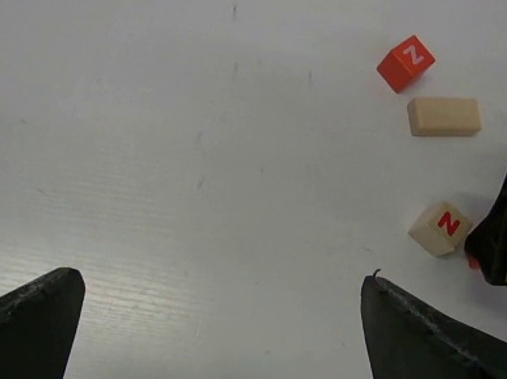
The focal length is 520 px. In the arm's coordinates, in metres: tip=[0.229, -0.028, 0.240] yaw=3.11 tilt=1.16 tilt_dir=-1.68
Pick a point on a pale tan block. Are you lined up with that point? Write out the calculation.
Pale tan block: pixel (432, 116)
Where the gripper would land, going straight down: (171, 333)
Error right in the picture ~ 0.208 m
Error up in the picture ~ 0.183 m
Picture right, in the arm's axes = (cos(yaw), sin(yaw)) = (cos(3.11), sin(3.11)) = (-1.000, 0.032)
Picture up, in the arm's axes = (-sin(yaw), cos(yaw)) = (-0.032, -1.000)
Move = error right * picture right + error up * picture up = 0.208 * (-1.000, 0.032) + 0.183 * (-0.032, -1.000) = (-0.214, -0.176) m
Goal = tip + move = (0.229, -0.028) + (-0.214, -0.176) = (0.015, -0.204) m
Distance to move = sqrt((-0.214)**2 + (-0.176)**2) = 0.277 m
Lined up (within 0.02 m)? 0.277 >= 0.02, so no
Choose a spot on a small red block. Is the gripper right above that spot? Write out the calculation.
Small red block: pixel (410, 58)
Where the gripper would land, going straight down: (171, 333)
Error right in the picture ~ 0.182 m
Error up in the picture ~ 0.224 m
Picture right, in the arm's axes = (cos(yaw), sin(yaw)) = (cos(3.11), sin(3.11)) = (-1.000, 0.032)
Picture up, in the arm's axes = (-sin(yaw), cos(yaw)) = (-0.032, -1.000)
Move = error right * picture right + error up * picture up = 0.182 * (-1.000, 0.032) + 0.224 * (-0.032, -1.000) = (-0.189, -0.218) m
Goal = tip + move = (0.229, -0.028) + (-0.189, -0.218) = (0.040, -0.246) m
Distance to move = sqrt((-0.189)**2 + (-0.218)**2) = 0.289 m
Lined up (within 0.02 m)? 0.289 >= 0.02, so no
